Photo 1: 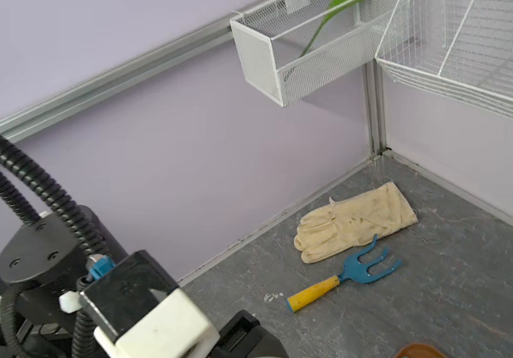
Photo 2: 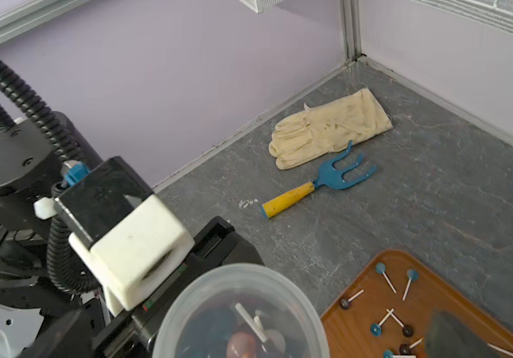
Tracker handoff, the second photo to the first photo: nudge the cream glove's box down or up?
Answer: down
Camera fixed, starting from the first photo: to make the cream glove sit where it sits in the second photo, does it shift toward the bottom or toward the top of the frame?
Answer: toward the top
